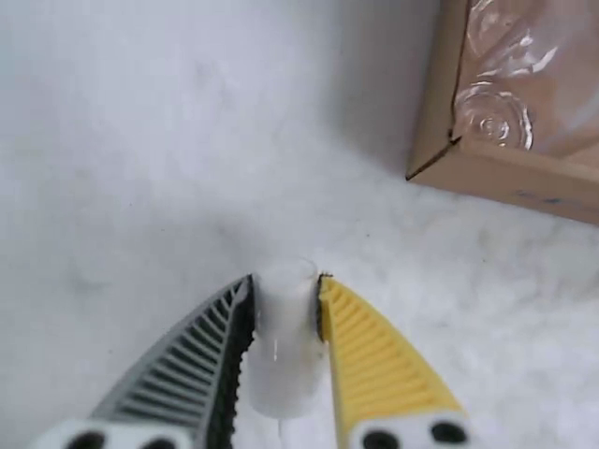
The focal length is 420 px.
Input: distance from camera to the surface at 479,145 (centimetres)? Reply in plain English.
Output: The range from the camera to the surface at 479,145 is 11.0cm.
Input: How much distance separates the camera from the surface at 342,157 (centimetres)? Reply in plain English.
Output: The distance from the camera to the surface at 342,157 is 17.5cm.
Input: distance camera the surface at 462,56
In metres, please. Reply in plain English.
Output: The surface at 462,56 appears at a camera distance of 0.122m.
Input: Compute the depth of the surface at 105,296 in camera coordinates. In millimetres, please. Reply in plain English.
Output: The surface at 105,296 has a depth from the camera of 171mm.
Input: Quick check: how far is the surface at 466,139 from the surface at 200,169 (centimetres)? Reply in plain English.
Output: The straight-line distance between the surface at 466,139 and the surface at 200,169 is 10.8cm.
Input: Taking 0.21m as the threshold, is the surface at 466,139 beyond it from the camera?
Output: no
